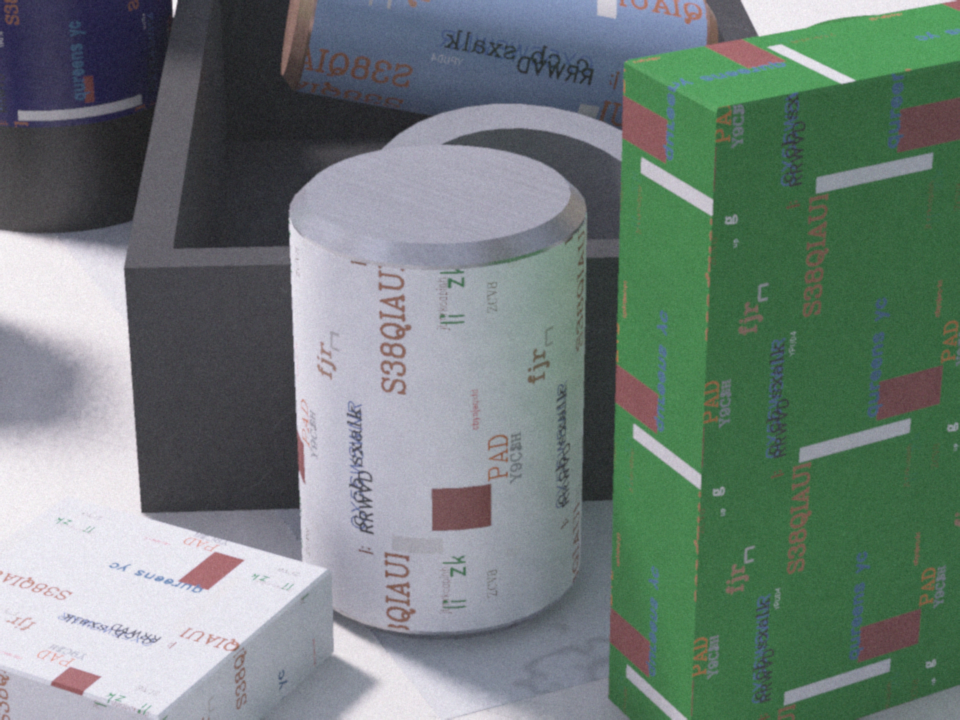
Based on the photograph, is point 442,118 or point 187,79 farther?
point 187,79

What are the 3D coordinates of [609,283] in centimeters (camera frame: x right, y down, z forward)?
(3.5, -2.1, 66.0)

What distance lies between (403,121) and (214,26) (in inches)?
3.79

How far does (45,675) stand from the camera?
56.3cm

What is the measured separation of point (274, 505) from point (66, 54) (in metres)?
0.23

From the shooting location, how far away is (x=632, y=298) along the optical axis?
545 millimetres

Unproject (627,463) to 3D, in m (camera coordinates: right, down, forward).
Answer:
(0.034, 0.024, 0.564)

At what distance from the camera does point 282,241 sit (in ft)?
2.79

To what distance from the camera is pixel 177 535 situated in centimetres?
62.2

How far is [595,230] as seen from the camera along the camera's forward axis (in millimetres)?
758

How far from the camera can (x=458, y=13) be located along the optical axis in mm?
758

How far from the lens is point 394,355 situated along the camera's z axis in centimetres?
58.5

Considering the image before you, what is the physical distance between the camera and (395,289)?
57.7cm

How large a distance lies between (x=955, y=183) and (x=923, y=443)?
6.4cm

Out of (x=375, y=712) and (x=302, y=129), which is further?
(x=302, y=129)

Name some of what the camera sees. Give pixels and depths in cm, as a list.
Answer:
- can [484, 50]: 76.0 cm

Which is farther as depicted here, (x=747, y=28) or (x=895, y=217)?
(x=747, y=28)
